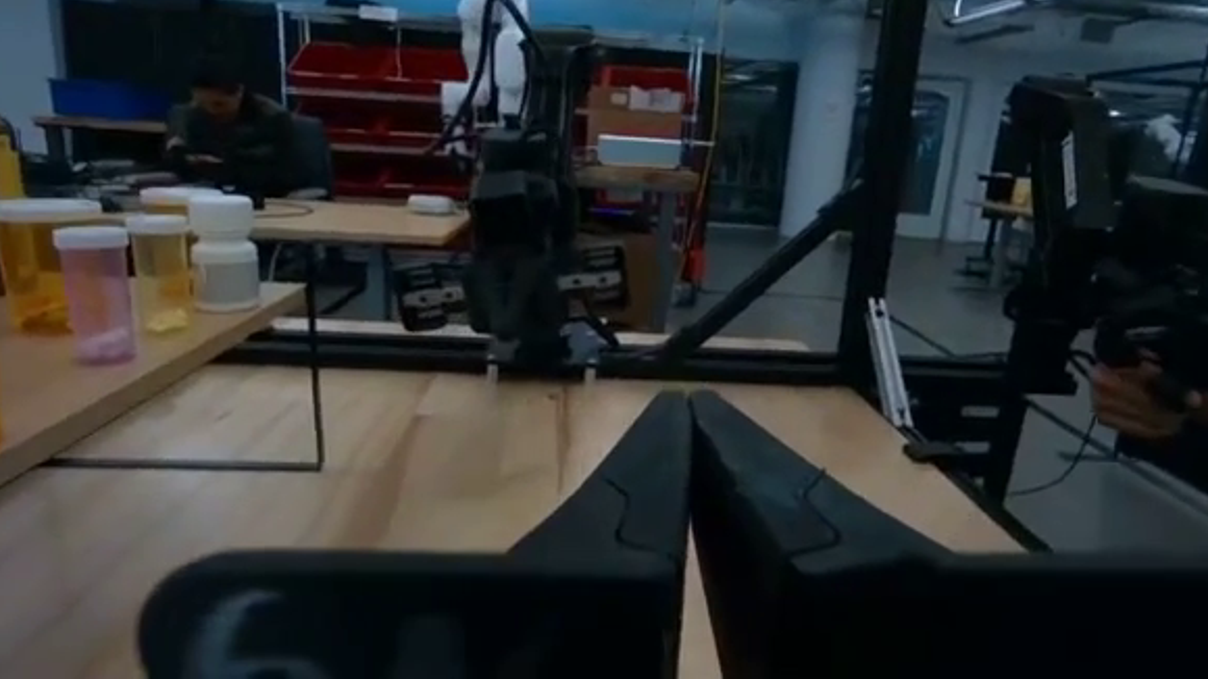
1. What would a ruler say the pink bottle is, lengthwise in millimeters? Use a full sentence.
The span of the pink bottle along its longest direction is 63 millimeters.
